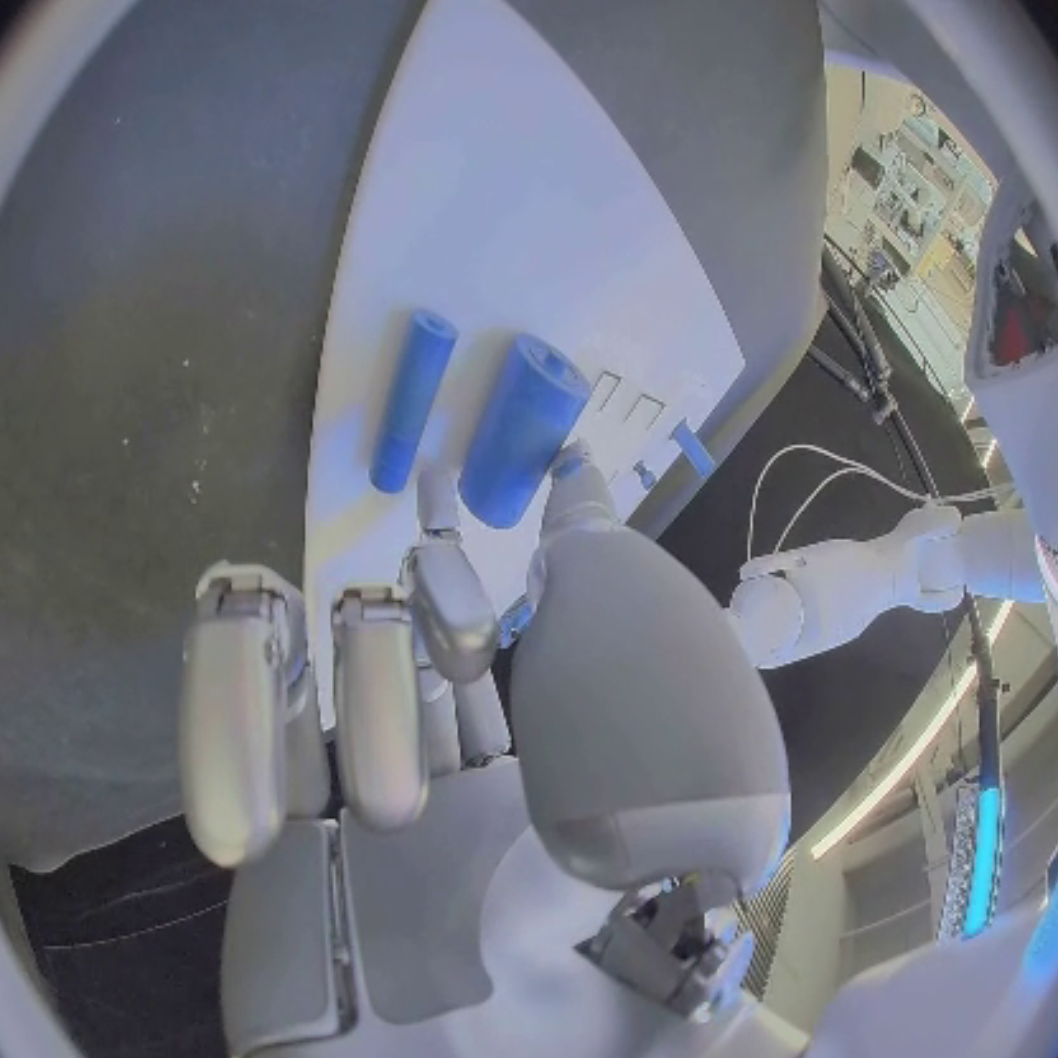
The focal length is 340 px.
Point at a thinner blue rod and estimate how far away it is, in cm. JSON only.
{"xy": [413, 400], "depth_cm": 9.3}
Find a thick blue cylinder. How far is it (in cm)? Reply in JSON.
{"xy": [522, 425], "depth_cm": 11.7}
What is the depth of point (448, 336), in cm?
8.5
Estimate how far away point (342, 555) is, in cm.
14.2
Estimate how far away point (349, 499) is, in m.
0.124
